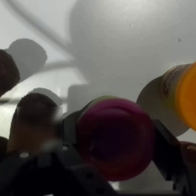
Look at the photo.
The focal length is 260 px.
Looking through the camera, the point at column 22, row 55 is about 0.203 m away.
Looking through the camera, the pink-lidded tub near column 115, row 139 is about 0.158 m away.
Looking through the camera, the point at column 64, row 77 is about 0.210 m away.
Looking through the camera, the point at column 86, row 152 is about 0.158 m away.
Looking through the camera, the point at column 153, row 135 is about 0.159 m away.
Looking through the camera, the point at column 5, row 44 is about 0.200 m away.
